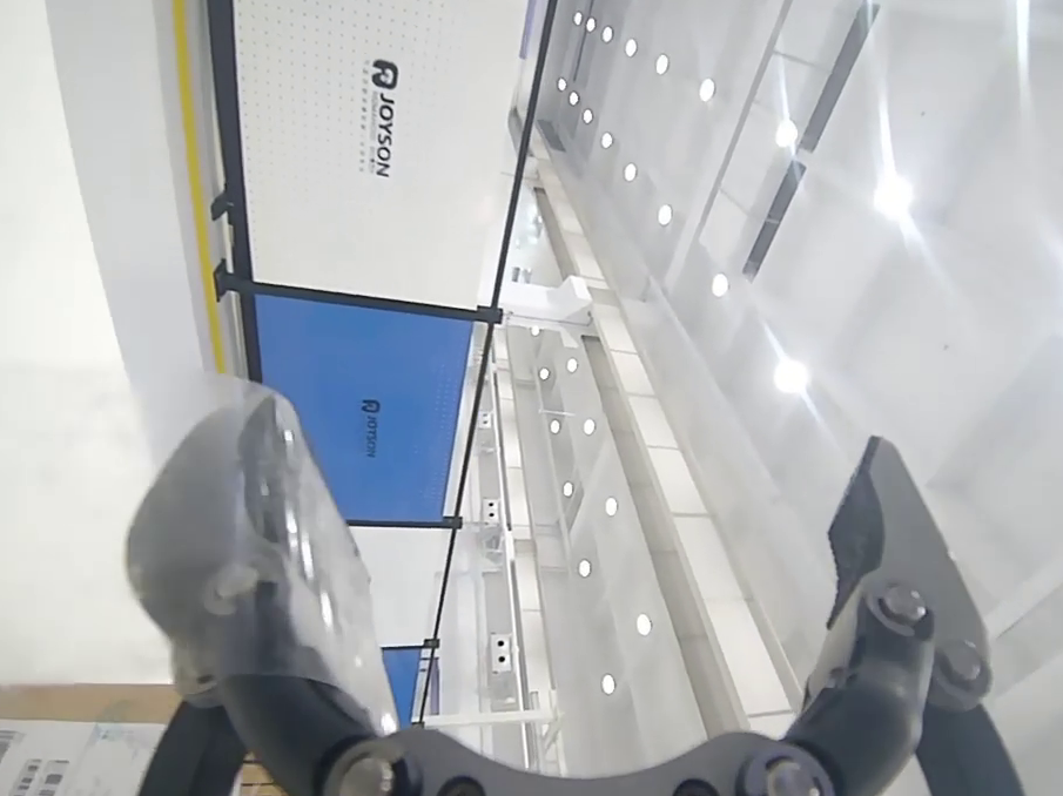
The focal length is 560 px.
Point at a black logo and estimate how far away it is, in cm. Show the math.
Location: (382, 73)
Endpoints: (377, 175), (384, 60)
Size in the image = √((384 - 377)² + (175 - 60)²) = 115 px
True size ≈ 39.8 cm
Depth = focal length × true size / size in the image = 560 × 39.8 / 115 = 193.8 cm
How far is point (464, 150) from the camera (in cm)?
218.0
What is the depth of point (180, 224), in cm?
188.1
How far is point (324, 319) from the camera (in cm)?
248.7
